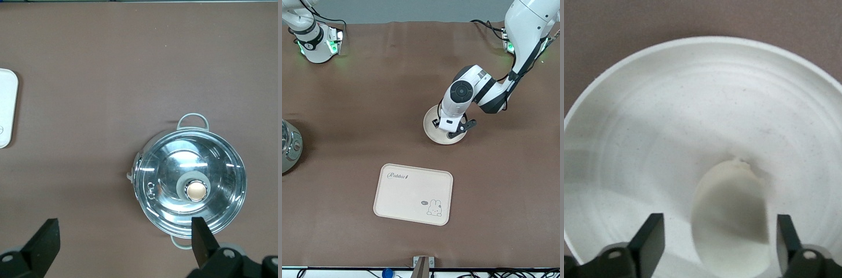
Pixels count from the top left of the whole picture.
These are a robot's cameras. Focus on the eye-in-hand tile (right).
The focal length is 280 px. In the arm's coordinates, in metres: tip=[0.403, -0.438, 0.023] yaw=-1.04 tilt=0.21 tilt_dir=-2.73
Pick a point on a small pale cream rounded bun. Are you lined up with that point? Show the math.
Small pale cream rounded bun: pixel (729, 219)
Spot straight below the gripper: (719, 237)
Gap right in the picture: about 0.007 m
Gap up in the picture: about 0.022 m
Picture right, in the arm's axes = (cos(yaw), sin(yaw)) = (cos(-1.04), sin(-1.04)) = (0.506, -0.862)
Picture up, in the arm's axes = (-sin(yaw), cos(yaw)) = (0.862, 0.506)
Move = gap right * picture right + gap up * picture up = 0.007 * (0.506, -0.862) + 0.022 * (0.862, 0.506) = (0.023, 0.005) m
Goal = tip + move = (0.403, -0.438) + (0.023, 0.005) = (0.426, -0.433) m
Distance to move = sqrt(0.023^2 + 0.005^2) = 0.024 m
Lined up (within 0.02 m)? 0.024 >= 0.02, so no
